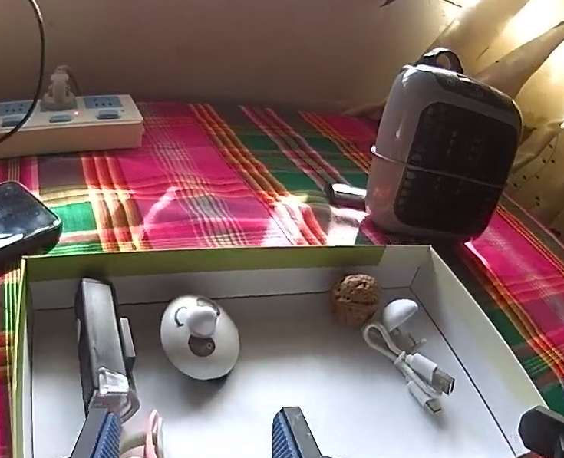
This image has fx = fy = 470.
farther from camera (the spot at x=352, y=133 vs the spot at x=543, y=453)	The spot at x=352, y=133
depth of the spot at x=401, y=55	60 cm
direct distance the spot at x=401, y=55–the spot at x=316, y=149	23 cm
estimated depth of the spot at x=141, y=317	23 cm
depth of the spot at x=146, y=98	52 cm
